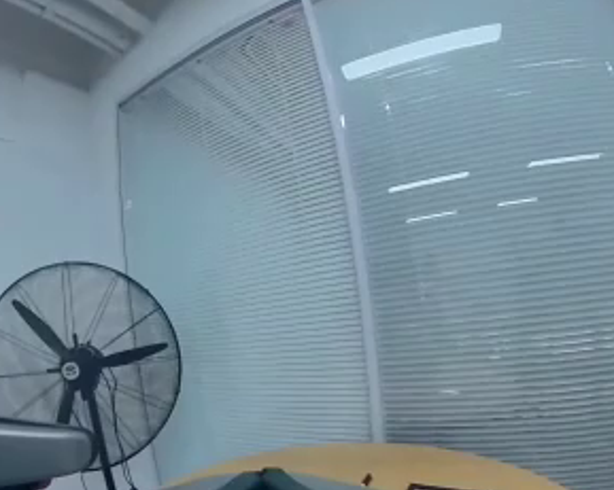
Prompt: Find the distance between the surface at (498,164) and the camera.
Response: Approximately 89 cm.

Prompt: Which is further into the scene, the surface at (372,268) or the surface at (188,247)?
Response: It's the surface at (188,247).

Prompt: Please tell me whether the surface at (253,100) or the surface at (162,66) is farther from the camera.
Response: I think the surface at (162,66).

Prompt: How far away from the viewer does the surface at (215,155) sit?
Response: Somewhere near 126 cm.

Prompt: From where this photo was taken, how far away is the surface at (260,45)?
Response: I'd say 125 cm.

